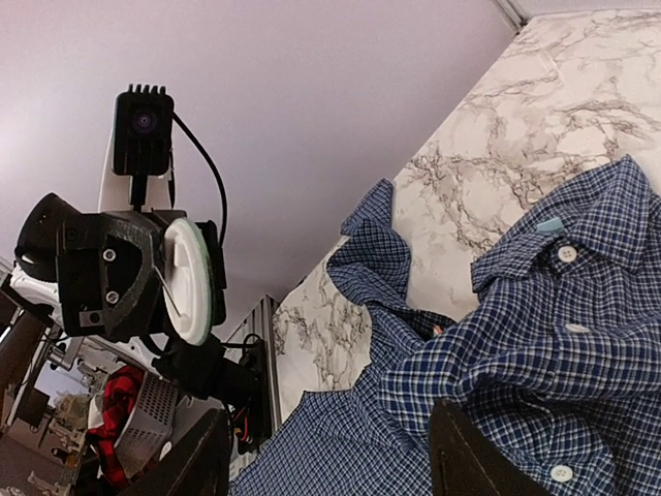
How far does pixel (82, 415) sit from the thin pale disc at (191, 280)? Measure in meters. 3.464 m.
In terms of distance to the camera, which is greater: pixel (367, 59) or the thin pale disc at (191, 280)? Pixel (367, 59).
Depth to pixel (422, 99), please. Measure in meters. 0.568 m.
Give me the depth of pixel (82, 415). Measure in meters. 2.419 m.
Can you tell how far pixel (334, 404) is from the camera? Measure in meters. 0.334 m.
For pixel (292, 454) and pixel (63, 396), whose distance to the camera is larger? Pixel (63, 396).
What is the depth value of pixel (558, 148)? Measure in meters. 0.291 m.
